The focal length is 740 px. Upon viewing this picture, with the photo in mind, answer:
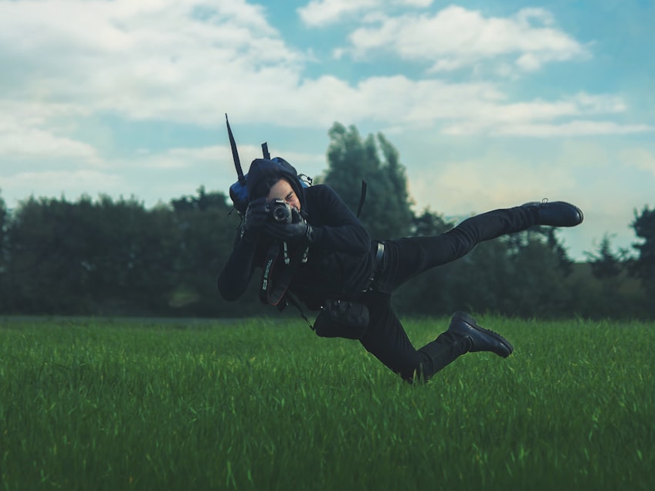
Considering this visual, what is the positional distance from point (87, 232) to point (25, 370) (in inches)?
748

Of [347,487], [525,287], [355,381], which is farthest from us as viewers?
[525,287]

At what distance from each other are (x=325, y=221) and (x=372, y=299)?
73 centimetres

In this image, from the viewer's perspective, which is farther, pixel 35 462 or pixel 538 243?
pixel 538 243

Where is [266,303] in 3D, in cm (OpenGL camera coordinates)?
(-41, -39, -497)

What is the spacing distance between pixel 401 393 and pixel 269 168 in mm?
2094

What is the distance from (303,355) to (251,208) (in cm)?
417

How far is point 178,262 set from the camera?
82.7 feet

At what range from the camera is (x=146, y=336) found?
11490mm

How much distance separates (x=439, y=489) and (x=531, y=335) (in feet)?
23.3

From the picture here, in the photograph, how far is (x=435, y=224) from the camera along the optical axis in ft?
85.4

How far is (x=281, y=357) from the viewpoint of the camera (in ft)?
27.6

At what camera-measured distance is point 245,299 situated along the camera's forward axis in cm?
2468

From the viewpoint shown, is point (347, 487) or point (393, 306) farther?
point (393, 306)

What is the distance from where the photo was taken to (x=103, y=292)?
24879 mm

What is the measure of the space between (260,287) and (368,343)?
3.87ft

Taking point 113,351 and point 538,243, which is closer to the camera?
point 113,351

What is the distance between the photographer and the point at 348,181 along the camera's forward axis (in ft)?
80.8

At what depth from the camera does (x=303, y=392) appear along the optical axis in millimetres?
5711

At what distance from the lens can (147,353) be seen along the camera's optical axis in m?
9.10

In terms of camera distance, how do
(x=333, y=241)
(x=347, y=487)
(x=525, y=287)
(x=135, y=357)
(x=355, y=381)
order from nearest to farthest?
1. (x=347, y=487)
2. (x=333, y=241)
3. (x=355, y=381)
4. (x=135, y=357)
5. (x=525, y=287)

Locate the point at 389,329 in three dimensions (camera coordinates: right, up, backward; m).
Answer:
(0.48, -0.65, -5.70)

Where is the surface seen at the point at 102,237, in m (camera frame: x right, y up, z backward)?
(-7.66, 0.28, -25.13)
